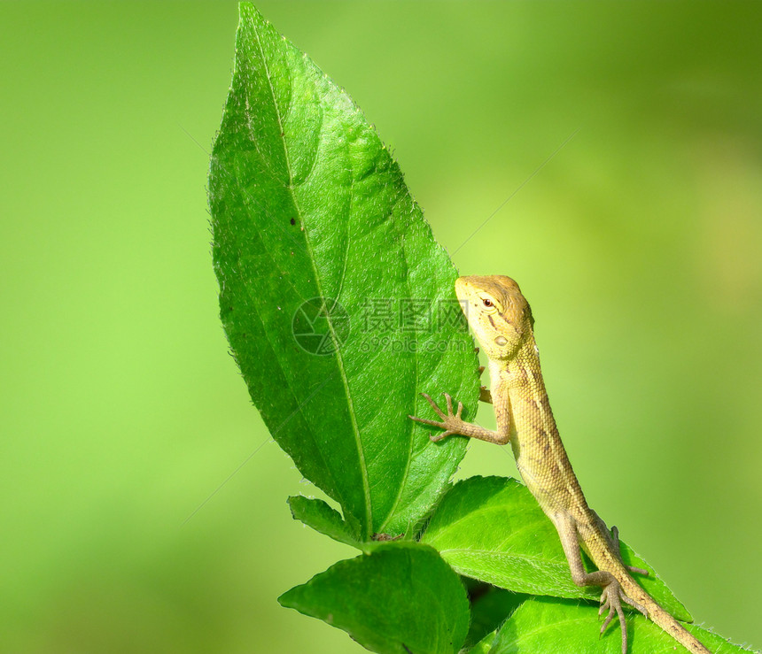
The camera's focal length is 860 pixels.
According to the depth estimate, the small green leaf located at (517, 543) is 133 mm from the camera.
